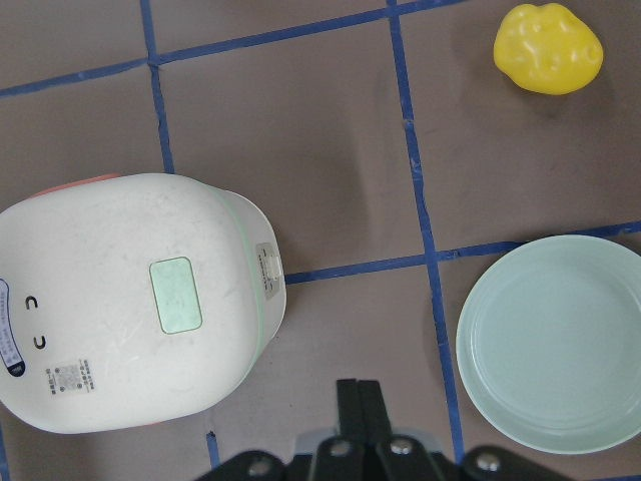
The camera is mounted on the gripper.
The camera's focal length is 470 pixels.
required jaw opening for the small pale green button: 2.6 cm.
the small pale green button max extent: 4.4 cm.
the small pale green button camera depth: 28.5 cm.
